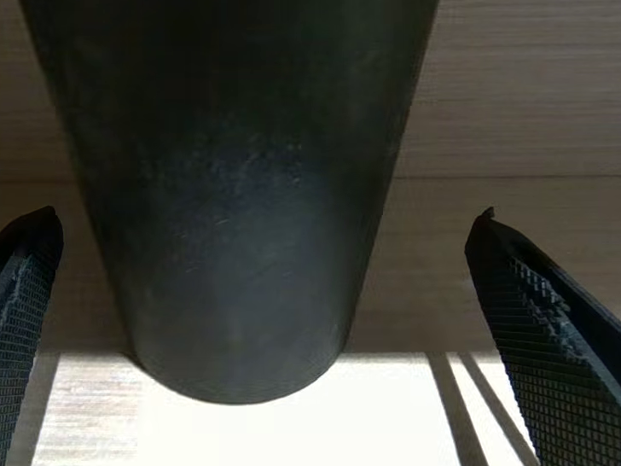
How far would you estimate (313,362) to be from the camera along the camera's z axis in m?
0.133

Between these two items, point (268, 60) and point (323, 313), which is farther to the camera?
point (323, 313)

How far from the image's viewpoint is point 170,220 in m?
0.092

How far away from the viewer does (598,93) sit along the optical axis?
0.204 m

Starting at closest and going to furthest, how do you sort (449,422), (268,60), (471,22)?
(268,60) → (449,422) → (471,22)

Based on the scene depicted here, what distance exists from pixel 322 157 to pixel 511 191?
0.142m

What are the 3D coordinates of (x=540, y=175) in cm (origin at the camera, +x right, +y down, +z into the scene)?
(8.3, -2.1, 22.1)

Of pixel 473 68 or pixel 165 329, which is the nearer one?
pixel 165 329

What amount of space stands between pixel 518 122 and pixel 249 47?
0.156m

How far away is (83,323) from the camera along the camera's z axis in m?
0.147

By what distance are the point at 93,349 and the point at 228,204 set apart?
7.7 centimetres

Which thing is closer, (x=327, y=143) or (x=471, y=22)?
(x=327, y=143)

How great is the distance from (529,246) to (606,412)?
39mm

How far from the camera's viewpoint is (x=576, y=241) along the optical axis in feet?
0.638

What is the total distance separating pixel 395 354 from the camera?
0.495 ft

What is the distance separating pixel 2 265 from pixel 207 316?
0.040 metres

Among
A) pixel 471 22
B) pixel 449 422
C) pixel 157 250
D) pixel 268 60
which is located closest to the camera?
pixel 268 60

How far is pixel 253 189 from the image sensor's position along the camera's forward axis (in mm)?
88

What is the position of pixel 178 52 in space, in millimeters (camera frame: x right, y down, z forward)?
(-17, -23, 71)

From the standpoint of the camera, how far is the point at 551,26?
0.617ft

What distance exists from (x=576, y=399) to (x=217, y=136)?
0.222 ft

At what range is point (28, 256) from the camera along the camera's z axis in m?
0.099

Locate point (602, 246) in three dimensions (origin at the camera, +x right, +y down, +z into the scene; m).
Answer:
(0.091, 0.005, 0.193)
